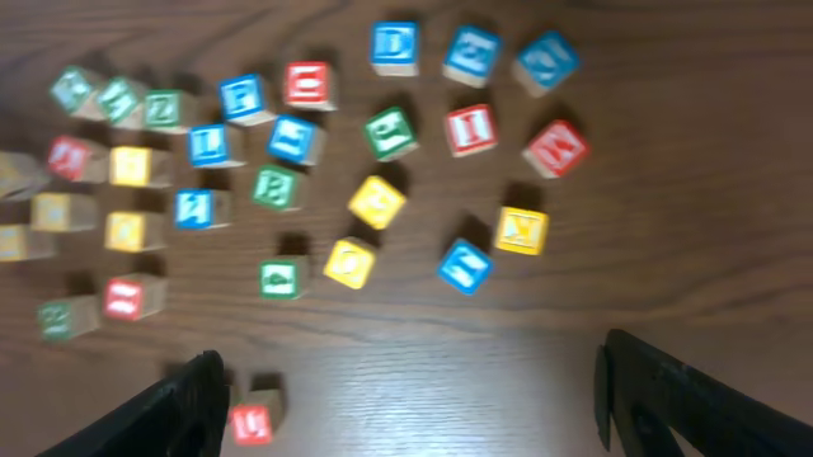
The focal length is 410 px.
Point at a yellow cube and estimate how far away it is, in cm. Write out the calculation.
Pixel: (376, 202)
Endpoints: (358, 189), (394, 215)
Size in the image = √((394 - 358)² + (215 - 189)²) = 44 px
True size ≈ 3.3 cm
Distance from the camera = focal length · true size / size in the image = 410 · 3.3 / 44 = 30.8 cm
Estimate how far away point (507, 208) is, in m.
0.29
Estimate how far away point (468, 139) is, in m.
0.29
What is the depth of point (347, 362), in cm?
34.9
